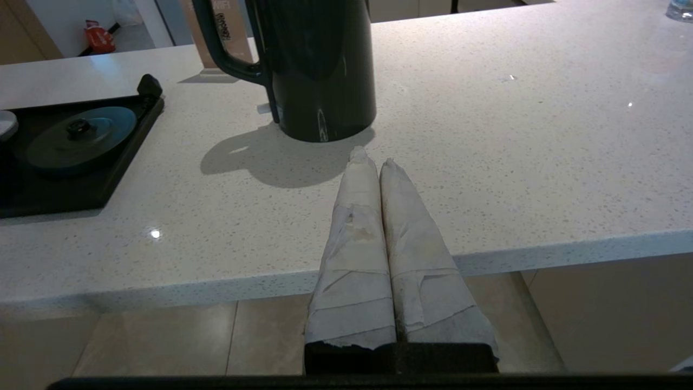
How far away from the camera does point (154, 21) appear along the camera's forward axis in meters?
1.638

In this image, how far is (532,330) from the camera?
1077 mm

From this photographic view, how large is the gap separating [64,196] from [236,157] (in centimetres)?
20.7

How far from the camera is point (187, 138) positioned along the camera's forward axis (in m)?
0.480

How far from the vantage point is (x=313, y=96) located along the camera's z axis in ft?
1.332

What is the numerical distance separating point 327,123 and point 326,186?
87 mm

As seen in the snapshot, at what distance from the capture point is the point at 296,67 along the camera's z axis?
38.5 cm

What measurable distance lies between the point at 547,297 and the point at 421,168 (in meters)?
0.884

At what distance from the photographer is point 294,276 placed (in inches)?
12.45

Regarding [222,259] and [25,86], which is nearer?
[222,259]

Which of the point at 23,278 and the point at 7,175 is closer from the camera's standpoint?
the point at 23,278

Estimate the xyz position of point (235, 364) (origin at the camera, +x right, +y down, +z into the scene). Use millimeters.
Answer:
(-358, 523, 1079)

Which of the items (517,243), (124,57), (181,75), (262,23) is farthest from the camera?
(124,57)

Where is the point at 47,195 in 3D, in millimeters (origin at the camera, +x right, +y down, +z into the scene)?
(-366, -3, 413)

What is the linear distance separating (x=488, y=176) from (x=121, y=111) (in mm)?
510

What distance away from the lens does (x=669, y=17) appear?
24.21 inches

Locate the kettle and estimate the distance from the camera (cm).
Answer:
[319,65], 38.2 cm

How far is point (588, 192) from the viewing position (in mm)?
352
